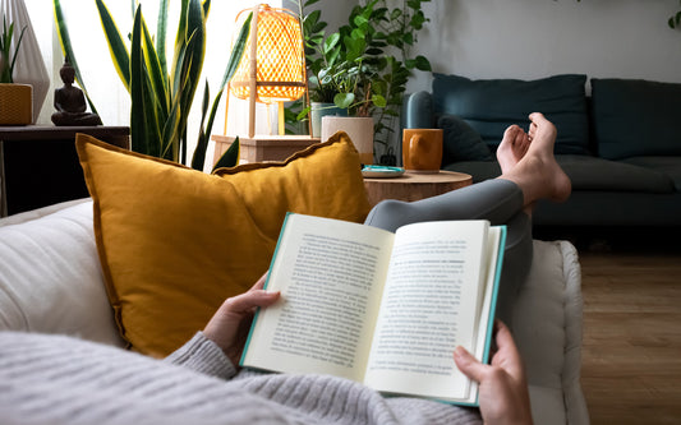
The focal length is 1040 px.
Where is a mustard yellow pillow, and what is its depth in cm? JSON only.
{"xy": [201, 230], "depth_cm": 154.0}
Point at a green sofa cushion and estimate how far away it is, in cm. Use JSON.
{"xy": [516, 106], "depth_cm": 400.2}
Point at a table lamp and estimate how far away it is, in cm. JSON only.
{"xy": [270, 61], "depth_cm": 301.0}
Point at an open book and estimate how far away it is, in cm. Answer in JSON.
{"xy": [381, 304], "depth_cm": 135.3}
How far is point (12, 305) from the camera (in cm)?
134.1
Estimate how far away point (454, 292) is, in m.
1.303
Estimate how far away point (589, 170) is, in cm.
352.1
